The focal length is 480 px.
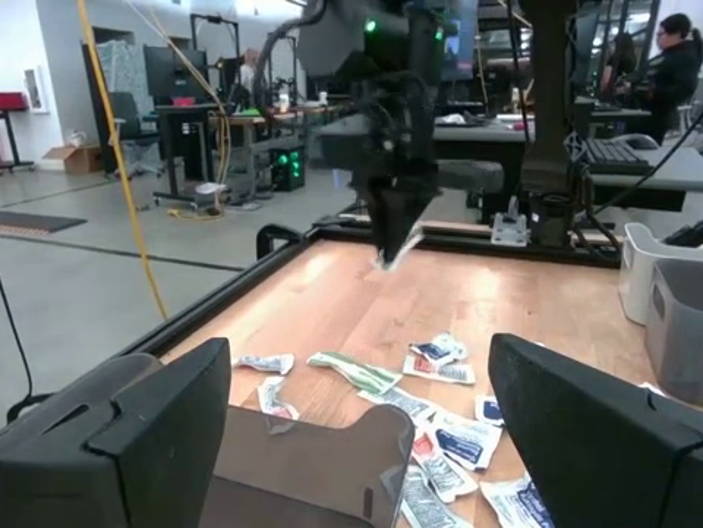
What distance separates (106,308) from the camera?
7.773 ft

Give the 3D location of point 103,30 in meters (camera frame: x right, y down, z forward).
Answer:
(-2.362, -2.223, 4.316)

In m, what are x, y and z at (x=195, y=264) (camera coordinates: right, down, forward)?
(-1.014, 0.005, 3.003)

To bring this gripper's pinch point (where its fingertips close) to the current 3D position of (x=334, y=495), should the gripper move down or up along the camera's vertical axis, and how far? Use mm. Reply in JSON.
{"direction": "down", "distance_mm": 123}

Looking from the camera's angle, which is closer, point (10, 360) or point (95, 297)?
point (10, 360)

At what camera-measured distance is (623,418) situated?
7.0cm

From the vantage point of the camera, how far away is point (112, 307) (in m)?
2.389

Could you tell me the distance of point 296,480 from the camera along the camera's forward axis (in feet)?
0.992

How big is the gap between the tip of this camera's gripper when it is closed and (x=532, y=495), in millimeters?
251

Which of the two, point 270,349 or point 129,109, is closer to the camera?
point 270,349

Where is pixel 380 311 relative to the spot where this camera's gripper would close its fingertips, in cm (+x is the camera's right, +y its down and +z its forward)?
(3.0, 3.4, 43.6)

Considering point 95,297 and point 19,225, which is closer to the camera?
point 95,297

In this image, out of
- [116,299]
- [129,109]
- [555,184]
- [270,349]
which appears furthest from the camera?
[129,109]

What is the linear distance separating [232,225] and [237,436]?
363.1 cm

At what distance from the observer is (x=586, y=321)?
53.0cm

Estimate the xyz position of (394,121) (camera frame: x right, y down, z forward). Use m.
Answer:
(0.033, -0.111, 0.374)

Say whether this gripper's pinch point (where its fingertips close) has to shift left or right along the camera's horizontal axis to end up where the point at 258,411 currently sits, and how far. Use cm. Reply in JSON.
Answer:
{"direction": "left", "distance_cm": 7.4}

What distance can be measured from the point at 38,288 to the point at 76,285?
20.8 cm

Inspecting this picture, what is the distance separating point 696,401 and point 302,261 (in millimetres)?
477

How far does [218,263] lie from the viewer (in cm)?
302.1

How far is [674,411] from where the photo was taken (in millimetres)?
71

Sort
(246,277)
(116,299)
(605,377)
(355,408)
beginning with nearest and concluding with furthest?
(605,377)
(355,408)
(246,277)
(116,299)

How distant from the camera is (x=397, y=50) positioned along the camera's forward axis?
0.358 m

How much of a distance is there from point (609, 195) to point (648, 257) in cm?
56.9

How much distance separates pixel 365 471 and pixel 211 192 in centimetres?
417.1

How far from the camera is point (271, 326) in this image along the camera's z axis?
509 mm

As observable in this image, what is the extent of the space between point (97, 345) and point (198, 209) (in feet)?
7.833
